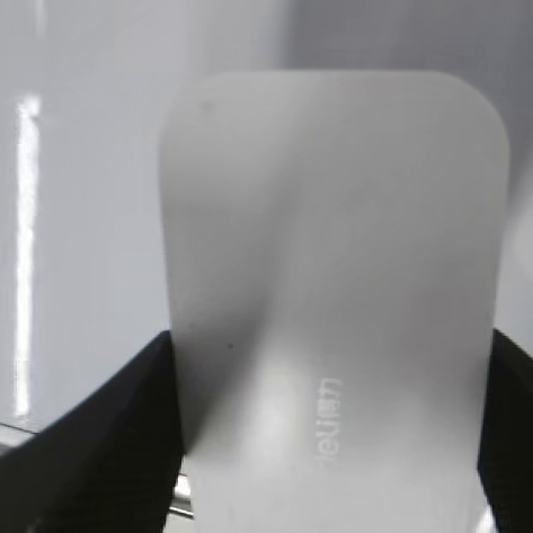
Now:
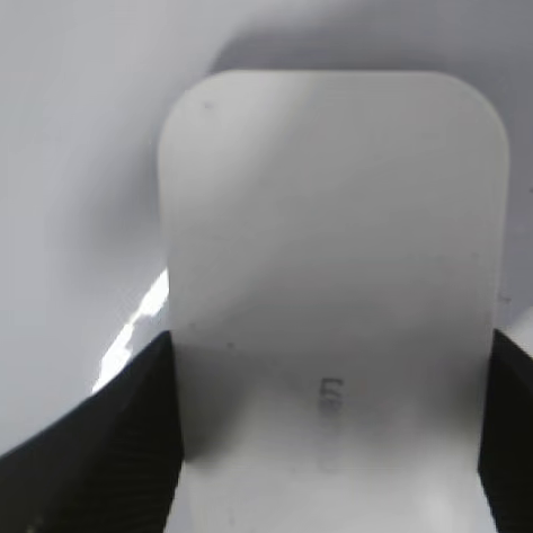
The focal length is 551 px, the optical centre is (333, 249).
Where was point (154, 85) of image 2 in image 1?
out of view
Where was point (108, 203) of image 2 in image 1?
out of view
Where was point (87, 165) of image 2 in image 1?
out of view
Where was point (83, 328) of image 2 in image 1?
out of view
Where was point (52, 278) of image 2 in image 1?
out of view
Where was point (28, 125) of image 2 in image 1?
out of view
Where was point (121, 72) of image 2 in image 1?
out of view
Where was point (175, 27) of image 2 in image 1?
out of view
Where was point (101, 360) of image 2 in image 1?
out of view
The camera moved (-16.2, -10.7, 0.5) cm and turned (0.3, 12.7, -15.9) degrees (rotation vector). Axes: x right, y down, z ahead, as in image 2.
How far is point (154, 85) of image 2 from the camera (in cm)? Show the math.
Match in image 1: out of view, so can't triangulate
Depth by eye ≈ 12.8 cm
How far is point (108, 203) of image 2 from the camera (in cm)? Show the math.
Match in image 1: out of view, so can't triangulate
Depth by eye ≈ 13.9 cm
